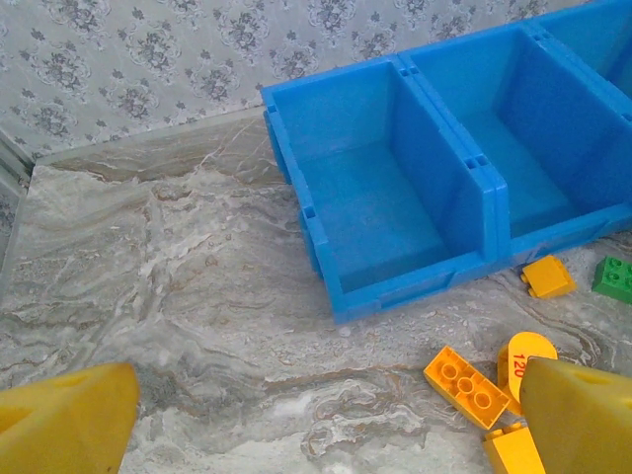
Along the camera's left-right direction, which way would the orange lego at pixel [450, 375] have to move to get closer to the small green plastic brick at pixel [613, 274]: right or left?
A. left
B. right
B
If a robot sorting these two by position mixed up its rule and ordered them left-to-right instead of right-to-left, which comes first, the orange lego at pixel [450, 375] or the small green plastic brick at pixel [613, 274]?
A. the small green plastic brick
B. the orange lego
B
